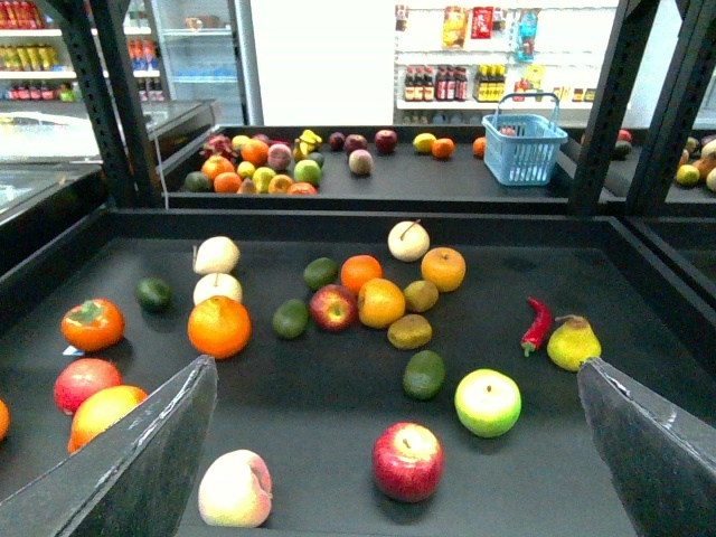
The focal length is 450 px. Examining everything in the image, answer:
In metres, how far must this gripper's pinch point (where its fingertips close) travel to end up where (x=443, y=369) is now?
0.578

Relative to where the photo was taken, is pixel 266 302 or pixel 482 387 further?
pixel 266 302

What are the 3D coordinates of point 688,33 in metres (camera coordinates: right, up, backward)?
(0.676, 0.493, -0.905)

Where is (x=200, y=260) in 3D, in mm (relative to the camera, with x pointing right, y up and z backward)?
(-324, 28, -918)

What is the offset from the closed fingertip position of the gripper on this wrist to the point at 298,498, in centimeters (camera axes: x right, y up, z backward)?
(-7.7, -23.9, -41.4)

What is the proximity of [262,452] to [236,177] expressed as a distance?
97.5 cm

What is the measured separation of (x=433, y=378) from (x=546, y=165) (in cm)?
108.8

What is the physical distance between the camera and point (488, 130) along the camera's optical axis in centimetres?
157.8

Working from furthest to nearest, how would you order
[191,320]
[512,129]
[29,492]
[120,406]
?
[512,129] → [191,320] → [120,406] → [29,492]

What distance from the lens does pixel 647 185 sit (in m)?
1.062

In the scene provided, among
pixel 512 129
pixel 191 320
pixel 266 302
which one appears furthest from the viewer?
pixel 512 129

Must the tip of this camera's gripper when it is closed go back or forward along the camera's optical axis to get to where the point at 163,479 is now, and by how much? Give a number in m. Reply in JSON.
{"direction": "back", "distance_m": 0.022}

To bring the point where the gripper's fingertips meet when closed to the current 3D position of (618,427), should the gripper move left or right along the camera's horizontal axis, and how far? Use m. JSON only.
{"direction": "right", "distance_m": 0.043}

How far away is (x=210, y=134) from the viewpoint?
1.868m

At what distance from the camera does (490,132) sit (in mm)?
1546

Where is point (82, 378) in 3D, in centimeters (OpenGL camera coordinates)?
(-36.6, -13.9, -58.6)

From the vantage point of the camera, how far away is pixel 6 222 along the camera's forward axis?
822 mm

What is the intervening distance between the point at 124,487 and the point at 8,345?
0.887 meters

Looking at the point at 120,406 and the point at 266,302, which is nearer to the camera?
the point at 120,406

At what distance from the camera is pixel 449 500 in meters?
0.511

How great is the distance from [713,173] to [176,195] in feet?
5.521

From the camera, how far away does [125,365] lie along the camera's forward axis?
0.708 m

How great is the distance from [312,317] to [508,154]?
958mm

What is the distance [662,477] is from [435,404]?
0.583 meters

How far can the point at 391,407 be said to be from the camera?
63.2cm

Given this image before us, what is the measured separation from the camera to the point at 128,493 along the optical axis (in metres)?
0.068
